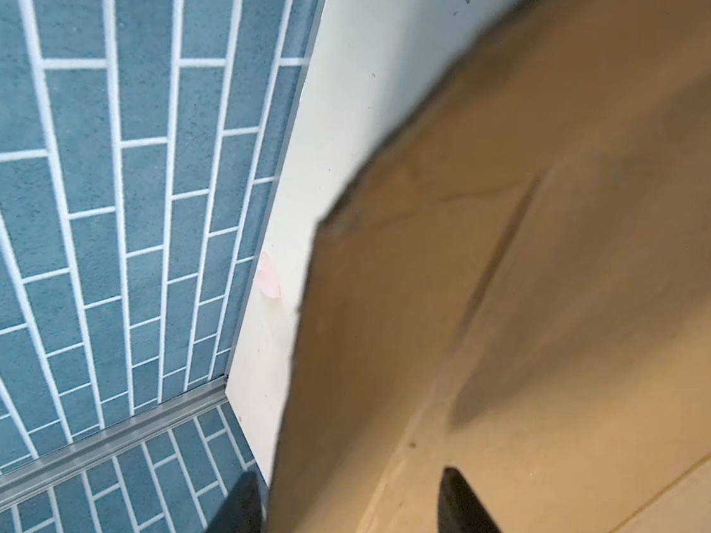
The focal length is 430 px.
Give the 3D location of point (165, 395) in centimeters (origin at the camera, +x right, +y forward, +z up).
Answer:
(-30.3, 68.3, -19.2)

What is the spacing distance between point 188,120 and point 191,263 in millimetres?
184

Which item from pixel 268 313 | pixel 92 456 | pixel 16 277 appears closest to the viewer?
pixel 16 277

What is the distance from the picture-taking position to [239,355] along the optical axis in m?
0.61

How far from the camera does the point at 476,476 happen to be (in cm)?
14.0

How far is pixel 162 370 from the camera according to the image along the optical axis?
0.62 meters

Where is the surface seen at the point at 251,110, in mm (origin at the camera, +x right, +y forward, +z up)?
(-92, 368, 128)

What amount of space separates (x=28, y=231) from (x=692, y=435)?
16.50 inches

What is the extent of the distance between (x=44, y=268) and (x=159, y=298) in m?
0.14

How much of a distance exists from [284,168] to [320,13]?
12.9 cm

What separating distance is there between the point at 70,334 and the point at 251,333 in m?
0.20

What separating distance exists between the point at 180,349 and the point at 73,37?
0.44 m

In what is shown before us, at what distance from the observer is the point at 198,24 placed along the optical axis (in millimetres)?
287

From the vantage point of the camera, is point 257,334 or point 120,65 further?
point 257,334

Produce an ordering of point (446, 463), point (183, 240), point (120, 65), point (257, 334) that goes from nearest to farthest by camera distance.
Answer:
point (446, 463) → point (120, 65) → point (183, 240) → point (257, 334)

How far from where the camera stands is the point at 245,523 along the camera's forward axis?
0.265 ft

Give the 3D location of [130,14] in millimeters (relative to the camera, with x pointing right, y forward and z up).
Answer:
(-141, 257, 147)

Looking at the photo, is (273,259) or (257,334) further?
(257,334)

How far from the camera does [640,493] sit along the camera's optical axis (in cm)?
18.1

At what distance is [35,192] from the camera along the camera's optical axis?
30.8 centimetres

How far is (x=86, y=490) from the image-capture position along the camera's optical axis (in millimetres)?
616

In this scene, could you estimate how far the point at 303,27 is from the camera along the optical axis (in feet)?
1.11

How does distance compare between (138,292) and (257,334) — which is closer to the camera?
(138,292)
